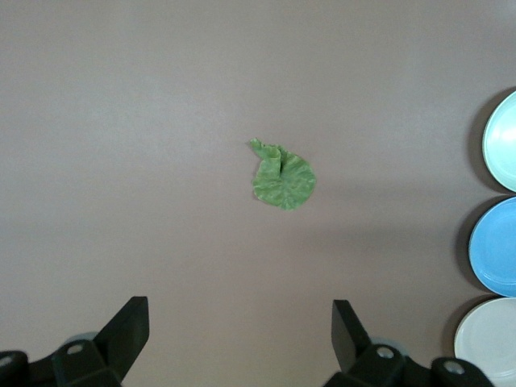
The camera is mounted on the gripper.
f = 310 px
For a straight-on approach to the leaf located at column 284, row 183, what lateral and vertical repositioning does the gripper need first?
Roughly 5.4 cm right and 5.0 cm up.
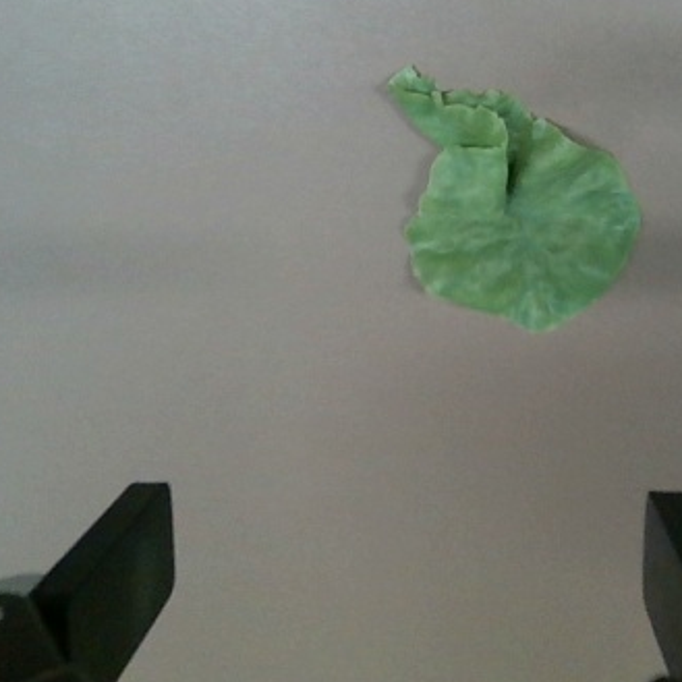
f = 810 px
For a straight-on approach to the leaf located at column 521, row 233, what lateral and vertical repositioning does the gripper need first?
Roughly 4.1 cm right and 3.7 cm up.
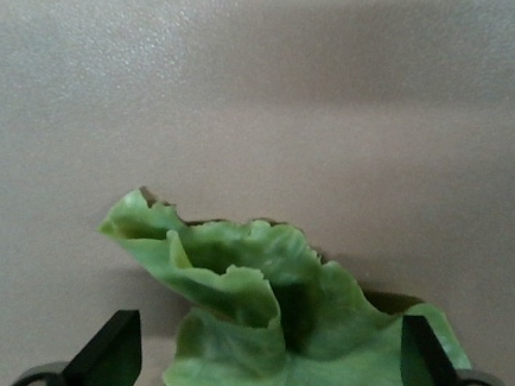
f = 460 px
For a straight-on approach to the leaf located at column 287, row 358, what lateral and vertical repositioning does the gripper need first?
Roughly 0.6 cm right and 0.6 cm down.
